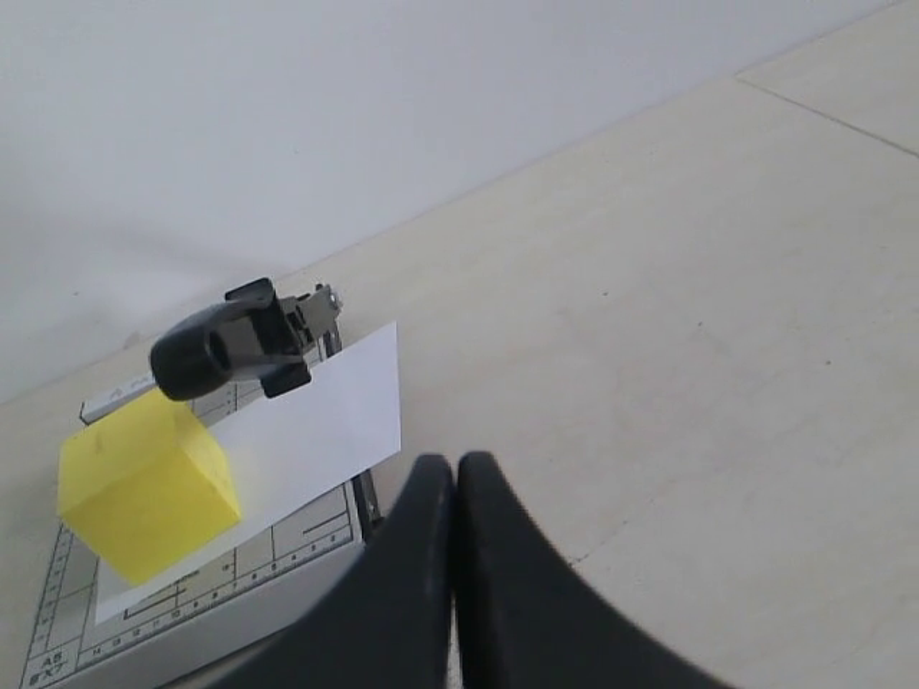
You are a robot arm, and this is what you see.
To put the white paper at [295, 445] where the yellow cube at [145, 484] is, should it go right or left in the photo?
left
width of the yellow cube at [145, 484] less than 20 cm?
yes
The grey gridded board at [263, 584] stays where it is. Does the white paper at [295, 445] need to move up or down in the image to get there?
down
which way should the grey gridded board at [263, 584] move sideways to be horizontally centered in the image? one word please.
right
